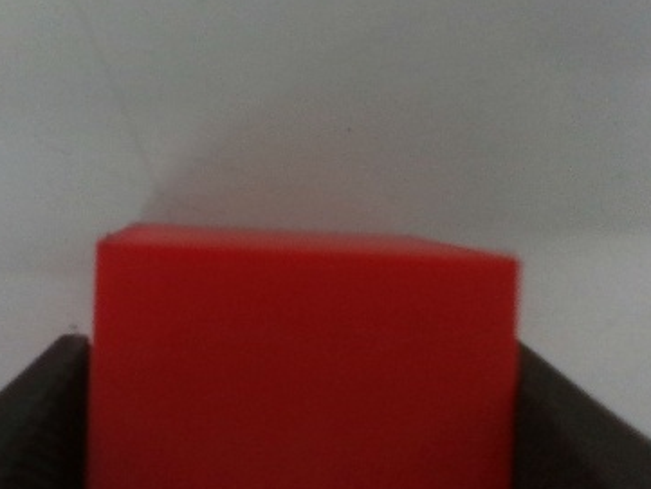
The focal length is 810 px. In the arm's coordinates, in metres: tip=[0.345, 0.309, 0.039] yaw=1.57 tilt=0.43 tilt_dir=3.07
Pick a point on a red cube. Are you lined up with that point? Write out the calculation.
Red cube: at (303, 369)
Where the gripper would land: (282, 403)
Error right in the image ≈ 0.001 m
Error up in the image ≈ 0.008 m
Image right, in the arm's axes = (cos(yaw), sin(yaw)) = (cos(1.57), sin(1.57)) = (0.001, 1.000)
Image up, in the arm's axes = (-sin(yaw), cos(yaw)) = (-1.000, 0.001)
Move = error right × image right + error up × image up = 0.001 × (0.001, 1.000) + 0.008 × (-1.000, 0.001) = (-0.008, 0.001) m
Target = tip + move = (0.345, 0.309) + (-0.008, 0.001) = (0.337, 0.310) m
Distance to move = √((-0.008)² + 0.001²) = 0.008 m
Lined up (within 0.02 m)? 0.008 < 0.02, so yes
